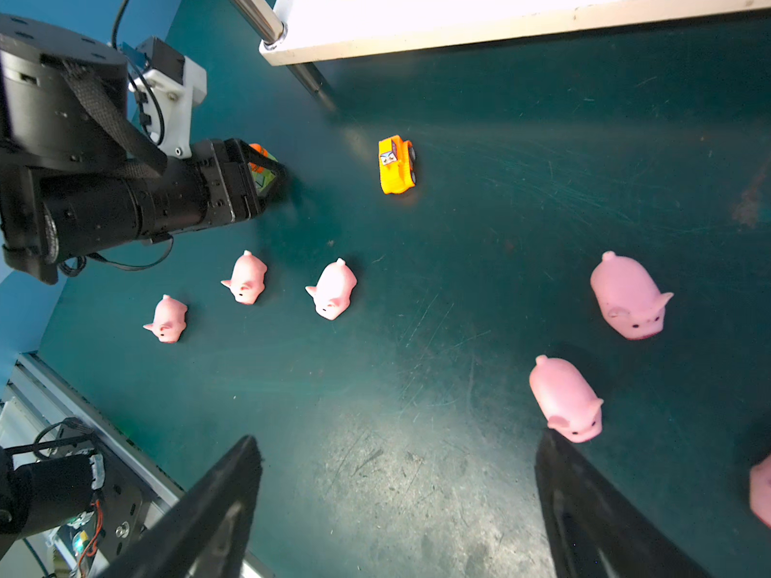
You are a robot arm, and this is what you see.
Prompt: Horizontally in the camera view, the space between the small pink plastic pig at (571, 406) and the corner pig at (166, 326) lies on which side of the small pink plastic pig at (571, 406), right or left?
Response: Left.

Prompt: Gripper yanks the small pink plastic pig at (571, 406) sideways, camera view: which way does it go, right or left?
Response: Left.

Prompt: If you stood in front of the camera looking at it, would the corner pig at (166, 326) be on your left?
Response: No.

Prompt: Someone ordered these by distance from the lens, farthest first: the corner pig at (166, 326), then the small pink plastic pig at (571, 406). Is that correct or wrong?
Response: Correct.

